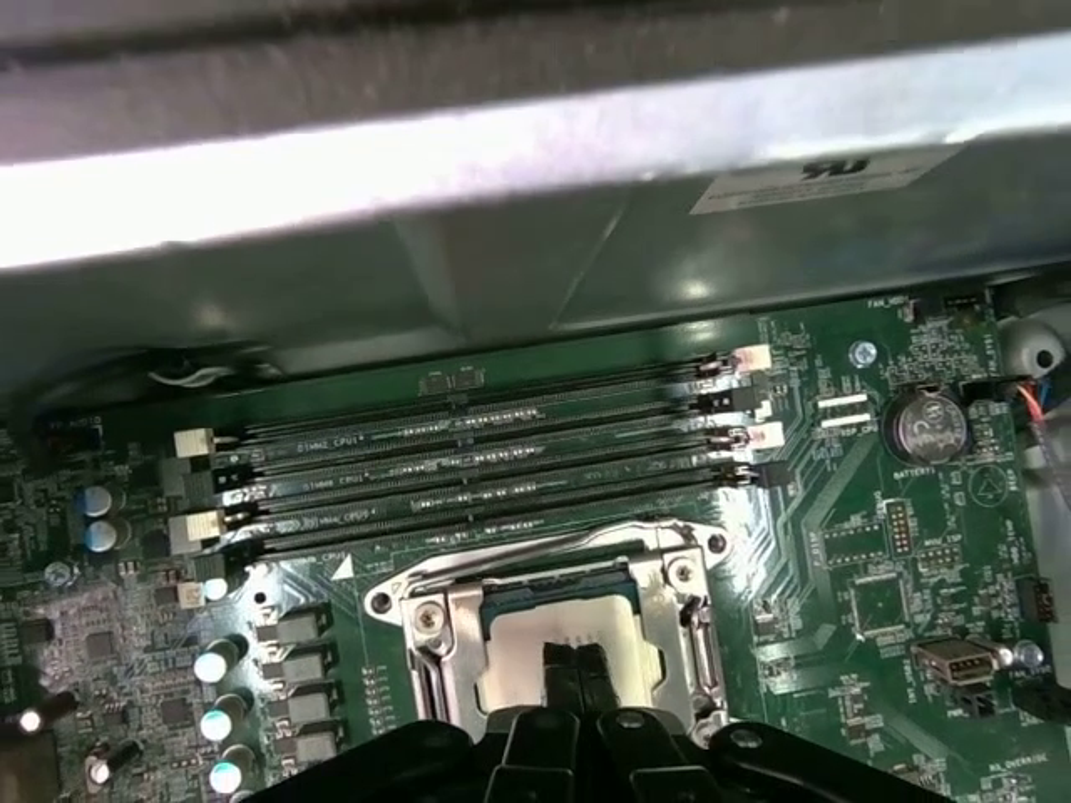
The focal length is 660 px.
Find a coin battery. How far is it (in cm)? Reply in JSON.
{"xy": [932, 429], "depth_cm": 18.7}
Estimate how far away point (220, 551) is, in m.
0.162
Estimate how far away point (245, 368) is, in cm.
16.9
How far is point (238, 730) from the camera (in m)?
0.175
